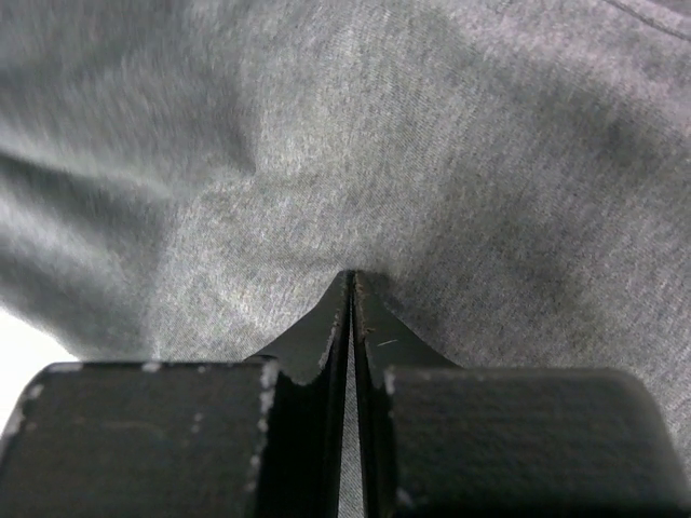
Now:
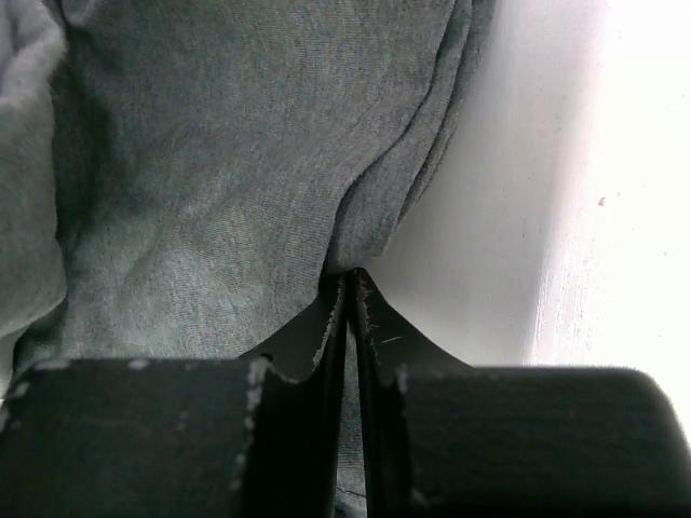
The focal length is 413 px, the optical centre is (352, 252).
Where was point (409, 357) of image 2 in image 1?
on the gripper
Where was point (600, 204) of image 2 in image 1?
out of view
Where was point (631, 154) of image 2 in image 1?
out of view
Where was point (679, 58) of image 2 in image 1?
out of view
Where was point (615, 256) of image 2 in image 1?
out of view
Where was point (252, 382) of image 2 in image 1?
on the gripper
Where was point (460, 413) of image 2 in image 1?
on the gripper
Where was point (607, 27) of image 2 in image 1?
out of view
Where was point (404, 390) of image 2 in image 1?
on the gripper
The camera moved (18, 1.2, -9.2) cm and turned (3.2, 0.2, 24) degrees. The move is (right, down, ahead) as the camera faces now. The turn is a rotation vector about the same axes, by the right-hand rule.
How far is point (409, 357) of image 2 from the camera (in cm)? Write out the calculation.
Match in image 1: it moves with the camera, so can't triangulate
Estimated depth ~ 7.5 cm
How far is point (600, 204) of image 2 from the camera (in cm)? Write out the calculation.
Match in image 1: out of view, so can't triangulate
Estimated depth ~ 12.3 cm
